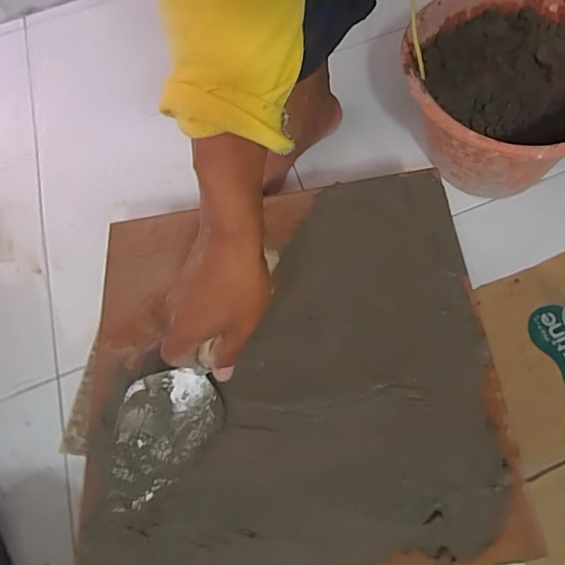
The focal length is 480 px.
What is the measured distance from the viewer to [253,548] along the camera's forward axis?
457 millimetres

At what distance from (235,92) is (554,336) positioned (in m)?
0.513

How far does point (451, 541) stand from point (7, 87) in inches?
41.70

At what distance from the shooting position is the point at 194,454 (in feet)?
1.612

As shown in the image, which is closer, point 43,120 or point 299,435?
point 299,435

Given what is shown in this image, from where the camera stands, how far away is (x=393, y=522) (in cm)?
43.4

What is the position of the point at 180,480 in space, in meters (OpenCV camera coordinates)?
(-0.087, 0.175, 0.488)

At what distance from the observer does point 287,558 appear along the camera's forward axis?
1.462 ft

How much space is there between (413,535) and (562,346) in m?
0.318

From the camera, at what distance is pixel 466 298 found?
0.483 metres

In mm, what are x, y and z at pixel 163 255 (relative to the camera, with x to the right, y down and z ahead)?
(-133, -36, 589)

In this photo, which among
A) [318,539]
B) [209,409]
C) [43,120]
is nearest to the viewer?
[318,539]

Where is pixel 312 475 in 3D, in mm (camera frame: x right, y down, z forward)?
(32, 171, 463)

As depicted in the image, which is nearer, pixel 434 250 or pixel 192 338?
pixel 192 338

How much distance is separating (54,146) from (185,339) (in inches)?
26.28

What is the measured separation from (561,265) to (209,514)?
0.523m

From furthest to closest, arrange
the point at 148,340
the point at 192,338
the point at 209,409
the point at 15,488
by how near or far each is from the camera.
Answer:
1. the point at 15,488
2. the point at 148,340
3. the point at 209,409
4. the point at 192,338

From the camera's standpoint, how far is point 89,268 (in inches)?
31.60

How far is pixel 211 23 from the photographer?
28.9cm

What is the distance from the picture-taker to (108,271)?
0.592m

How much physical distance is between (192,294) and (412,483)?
256 millimetres

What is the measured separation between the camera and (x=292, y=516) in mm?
456

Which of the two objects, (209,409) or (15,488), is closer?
(209,409)
